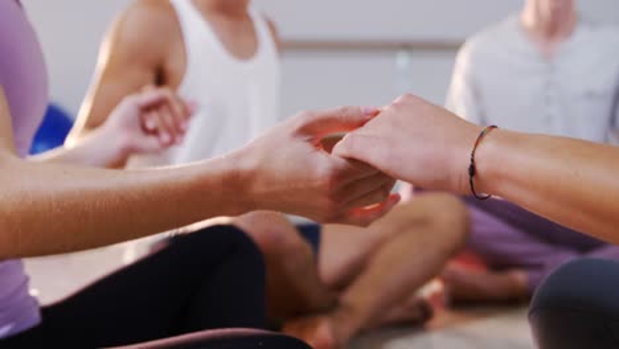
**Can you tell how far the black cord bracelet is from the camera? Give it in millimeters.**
1121 mm

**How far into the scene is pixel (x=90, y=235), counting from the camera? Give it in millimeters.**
1104 mm

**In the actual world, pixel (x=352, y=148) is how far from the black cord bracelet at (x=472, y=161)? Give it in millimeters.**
113 mm

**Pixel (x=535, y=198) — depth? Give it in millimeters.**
1103 mm

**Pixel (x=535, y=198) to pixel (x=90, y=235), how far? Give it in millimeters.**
377 mm

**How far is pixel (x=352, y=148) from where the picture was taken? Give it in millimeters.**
1169 mm

